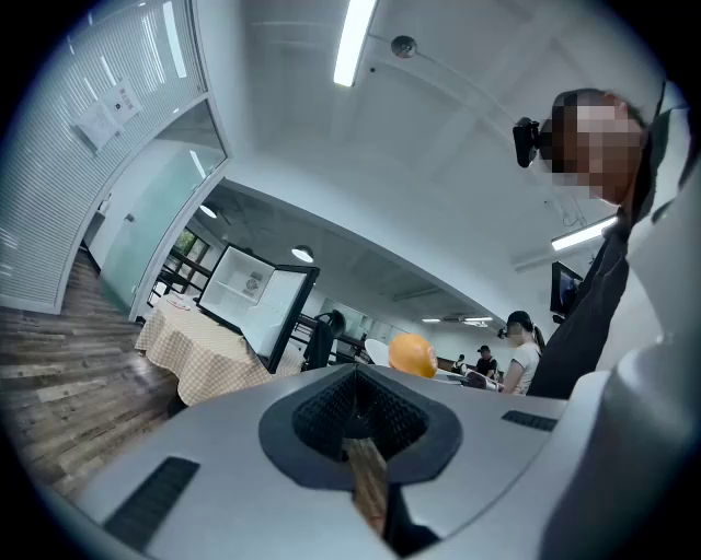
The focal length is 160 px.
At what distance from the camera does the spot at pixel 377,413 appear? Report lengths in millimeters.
Close to 79 mm.
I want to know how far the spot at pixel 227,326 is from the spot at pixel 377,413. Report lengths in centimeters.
It's about 111.3 cm.
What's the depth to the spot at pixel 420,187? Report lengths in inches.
Estimated at 96.6 in.
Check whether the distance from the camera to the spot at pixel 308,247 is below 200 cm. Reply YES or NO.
NO
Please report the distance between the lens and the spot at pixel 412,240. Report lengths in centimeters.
About 221.1 cm from the camera.
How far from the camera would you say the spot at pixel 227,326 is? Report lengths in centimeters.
Roughly 85.2 cm.
